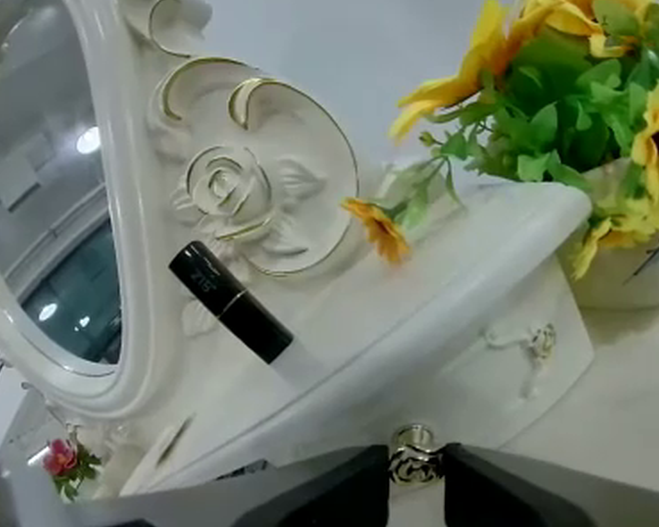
depth from camera for the black tube at <231, 304>
A: 141mm
B: 68mm
Answer: A
depth from camera for the surface at <559, 136>
A: 120mm
B: 73mm
Answer: B
depth from camera for the silver drawer knob at <413, 456>
A: 18mm
B: 83mm
C: 39mm
Answer: B
depth from camera for the surface at <590, 142>
A: 30mm
B: 64mm
C: 44mm
Answer: B
depth from camera for the surface at <425, 172>
A: 173mm
B: 104mm
Answer: B
depth from camera for the surface at <302, 186>
A: 185mm
B: 383mm
Answer: A
Distance of the surface at <266, 174> from the lens?
A: 184mm
B: 102mm
Answer: A
